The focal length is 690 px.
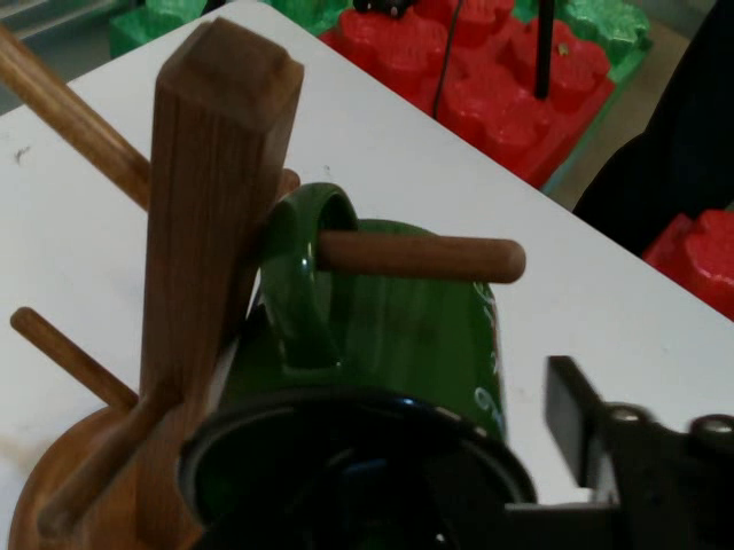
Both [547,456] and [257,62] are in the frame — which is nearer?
[257,62]

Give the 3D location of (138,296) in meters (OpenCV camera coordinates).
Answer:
(-0.155, 0.015, 0.470)

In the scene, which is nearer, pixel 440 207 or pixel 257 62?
pixel 257 62

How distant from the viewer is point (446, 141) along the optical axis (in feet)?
2.091

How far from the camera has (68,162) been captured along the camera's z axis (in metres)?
0.522

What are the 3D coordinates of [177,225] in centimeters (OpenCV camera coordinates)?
(-4.4, -1.1, 15.9)

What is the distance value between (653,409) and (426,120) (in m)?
0.318

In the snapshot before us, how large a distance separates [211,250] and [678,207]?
738 mm

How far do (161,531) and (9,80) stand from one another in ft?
0.822

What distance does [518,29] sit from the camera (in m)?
0.898

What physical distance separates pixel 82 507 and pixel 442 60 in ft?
2.395

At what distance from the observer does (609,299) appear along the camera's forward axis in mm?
572

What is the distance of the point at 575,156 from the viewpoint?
1.051 m

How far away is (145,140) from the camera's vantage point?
1.816 ft

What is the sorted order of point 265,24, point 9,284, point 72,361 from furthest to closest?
1. point 265,24
2. point 9,284
3. point 72,361

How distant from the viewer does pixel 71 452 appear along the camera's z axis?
1.260 ft

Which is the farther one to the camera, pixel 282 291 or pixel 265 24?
pixel 265 24

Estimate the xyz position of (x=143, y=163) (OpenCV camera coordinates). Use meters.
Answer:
(-0.053, -0.026, 0.165)

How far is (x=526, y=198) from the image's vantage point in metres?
0.620

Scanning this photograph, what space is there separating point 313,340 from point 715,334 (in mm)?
523

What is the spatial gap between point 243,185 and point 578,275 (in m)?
0.479

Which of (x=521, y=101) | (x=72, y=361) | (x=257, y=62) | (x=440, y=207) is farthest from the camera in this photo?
(x=521, y=101)

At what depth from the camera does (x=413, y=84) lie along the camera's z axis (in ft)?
2.587
